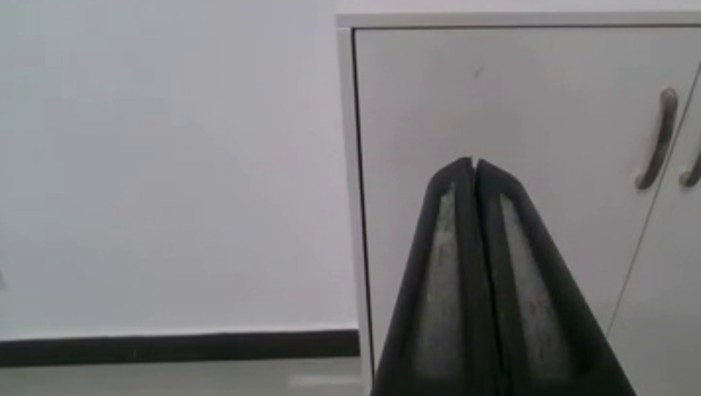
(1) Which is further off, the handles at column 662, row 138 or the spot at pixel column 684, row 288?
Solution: The spot at pixel column 684, row 288 sits farther back.
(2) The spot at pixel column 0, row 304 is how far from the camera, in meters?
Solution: The depth is 0.925 meters.
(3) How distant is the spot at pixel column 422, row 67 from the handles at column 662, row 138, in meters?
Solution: approx 0.171 meters
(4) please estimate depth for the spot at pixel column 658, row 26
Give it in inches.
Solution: Approximately 14.3 inches.
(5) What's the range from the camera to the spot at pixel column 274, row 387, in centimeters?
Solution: Its depth is about 95.7 centimeters.
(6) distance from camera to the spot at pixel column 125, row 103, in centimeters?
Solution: Estimated at 70.6 centimeters.
